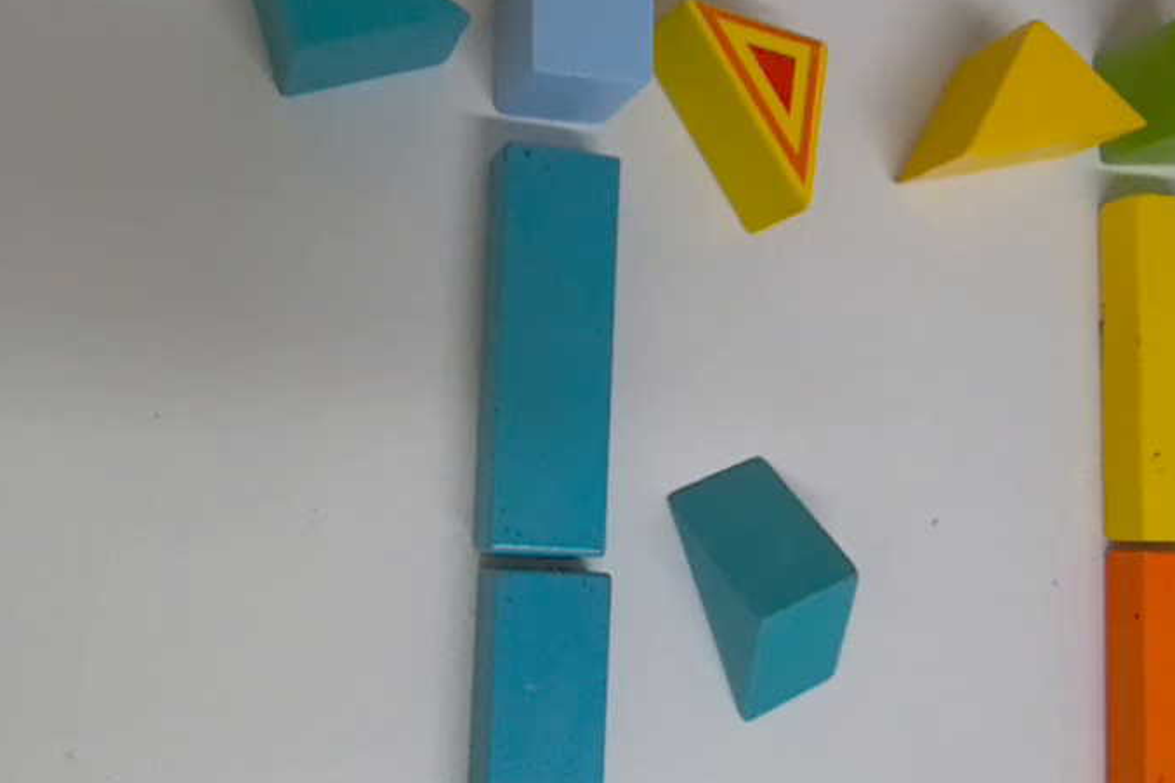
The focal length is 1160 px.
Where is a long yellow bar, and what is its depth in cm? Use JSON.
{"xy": [1160, 238], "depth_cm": 32.3}
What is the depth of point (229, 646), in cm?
26.2
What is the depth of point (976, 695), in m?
0.316
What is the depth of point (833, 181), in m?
0.310
